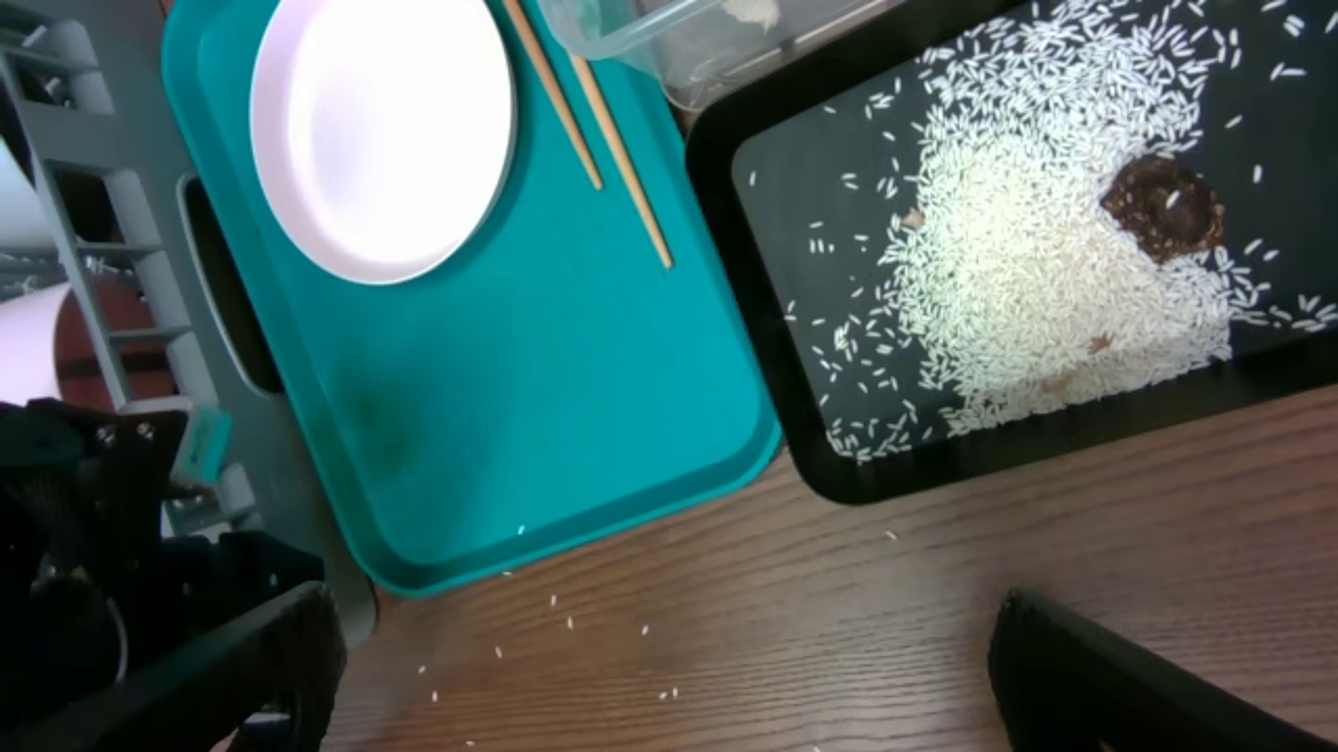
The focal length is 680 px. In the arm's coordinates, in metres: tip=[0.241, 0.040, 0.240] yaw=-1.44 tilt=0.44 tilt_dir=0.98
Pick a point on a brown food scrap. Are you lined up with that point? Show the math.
Brown food scrap: at (1173, 228)
Where the gripper would land: (838, 379)
Error right in the image ≈ 0.125 m
Error up in the image ≈ 0.069 m
Image right, in the arm's axes = (cos(yaw), sin(yaw)) = (cos(-1.44), sin(-1.44)) = (0.130, -0.991)
Image up, in the arm's axes = (-sin(yaw), cos(yaw)) = (0.991, 0.130)
Move = error right · image right + error up · image up = 0.125 · (0.130, -0.991) + 0.069 · (0.991, 0.130) = (0.085, -0.115) m
New position = tip + move = (0.241, 0.040) + (0.085, -0.115) = (0.326, -0.075) m
Length of the move = √(0.085² + (-0.115)²) = 0.143 m
Lined up (within 0.02 m)? 0.143 ≥ 0.02, so no
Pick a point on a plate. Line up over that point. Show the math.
Plate: at (383, 92)
Where the gripper would land: (838, 379)
Error right in the image ≈ -0.265 m
Error up in the image ≈ 0.154 m
Image right, in the arm's axes = (cos(yaw), sin(yaw)) = (cos(-1.44), sin(-1.44)) = (0.130, -0.991)
Image up, in the arm's axes = (-sin(yaw), cos(yaw)) = (0.991, 0.130)
Move = error right · image right + error up · image up = -0.265 · (0.130, -0.991) + 0.154 · (0.991, 0.130) = (0.118, 0.283) m
New position = tip + move = (0.241, 0.040) + (0.118, 0.283) = (0.359, 0.323) m
Length of the move = √(0.118² + 0.283²) = 0.307 m
Already lined up (within 0.02 m)? 0.307 ≥ 0.02, so no
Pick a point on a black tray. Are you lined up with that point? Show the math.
Black tray: at (1284, 364)
Where the gripper would land: (838, 379)
Error right in the image ≈ 0.167 m
Error up in the image ≈ 0.017 m
Image right, in the arm's axes = (cos(yaw), sin(yaw)) = (cos(-1.44), sin(-1.44)) = (0.130, -0.991)
Image up, in the arm's axes = (-sin(yaw), cos(yaw)) = (0.991, 0.130)
Move = error right · image right + error up · image up = 0.167 · (0.130, -0.991) + 0.017 · (0.991, 0.130) = (0.039, -0.163) m
New position = tip + move = (0.241, 0.040) + (0.039, -0.163) = (0.280, -0.123) m
Length of the move = √(0.039² + (-0.163)²) = 0.168 m
Lined up (within 0.02 m)? 0.168 ≥ 0.02, so no
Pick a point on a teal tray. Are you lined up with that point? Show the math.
Teal tray: at (527, 393)
Where the gripper would land: (838, 379)
Error right in the image ≈ -0.173 m
Error up in the image ≈ -0.019 m
Image right, in the arm's axes = (cos(yaw), sin(yaw)) = (cos(-1.44), sin(-1.44)) = (0.130, -0.991)
Image up, in the arm's axes = (-sin(yaw), cos(yaw)) = (0.991, 0.130)
Move = error right · image right + error up · image up = -0.173 · (0.130, -0.991) + (-0.019) · (0.991, 0.130) = (-0.041, 0.169) m
New position = tip + move = (0.241, 0.040) + (-0.041, 0.169) = (0.200, 0.209) m
Length of the move = √((-0.041)² + 0.169²) = 0.174 m
Lined up (within 0.02 m)? 0.174 ≥ 0.02, so no
